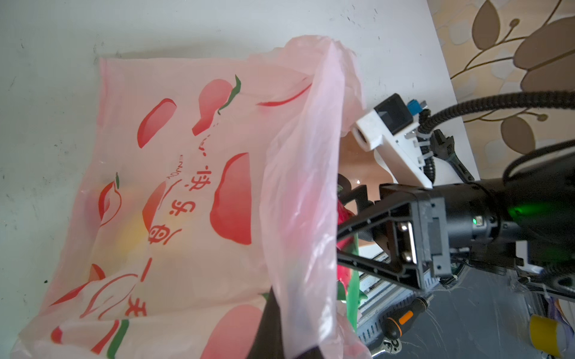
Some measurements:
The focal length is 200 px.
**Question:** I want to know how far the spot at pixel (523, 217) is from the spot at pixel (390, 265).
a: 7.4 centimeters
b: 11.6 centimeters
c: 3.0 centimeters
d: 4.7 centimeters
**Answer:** b

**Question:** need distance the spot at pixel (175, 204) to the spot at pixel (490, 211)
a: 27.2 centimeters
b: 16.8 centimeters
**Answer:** a

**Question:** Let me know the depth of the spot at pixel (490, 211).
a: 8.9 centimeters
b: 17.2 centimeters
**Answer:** b

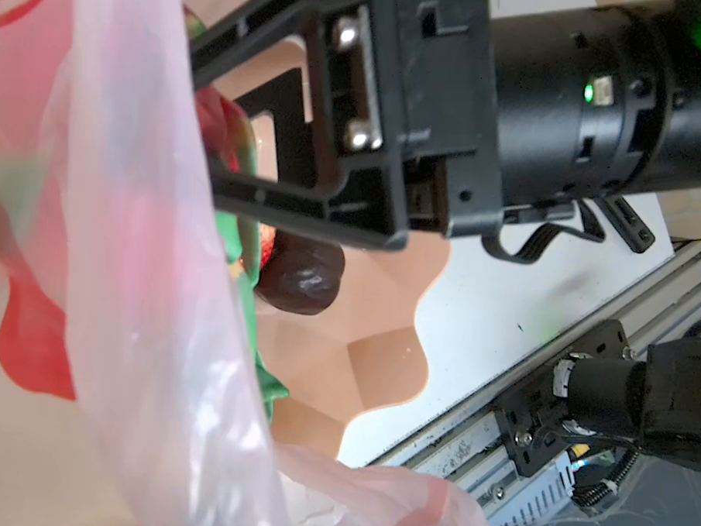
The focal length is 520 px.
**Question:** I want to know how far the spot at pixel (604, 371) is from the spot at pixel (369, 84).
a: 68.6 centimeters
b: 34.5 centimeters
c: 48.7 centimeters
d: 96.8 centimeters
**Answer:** c

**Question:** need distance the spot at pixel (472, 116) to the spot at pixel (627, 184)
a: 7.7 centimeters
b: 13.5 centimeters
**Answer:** a

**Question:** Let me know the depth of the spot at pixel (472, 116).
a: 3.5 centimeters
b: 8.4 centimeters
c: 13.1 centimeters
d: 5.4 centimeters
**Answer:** c

